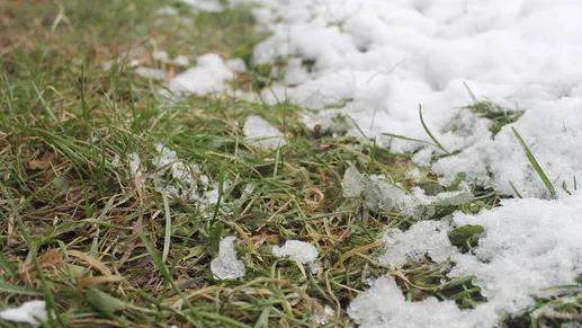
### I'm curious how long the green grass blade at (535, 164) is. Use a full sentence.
The longest visible dimension of the green grass blade at (535, 164) is 45 mm.

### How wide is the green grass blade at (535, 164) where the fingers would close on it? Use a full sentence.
From the image, the width of the green grass blade at (535, 164) is estimated at 4 mm.

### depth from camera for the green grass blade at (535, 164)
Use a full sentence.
Along the camera's viewing axis, the green grass blade at (535, 164) is 404 mm out.

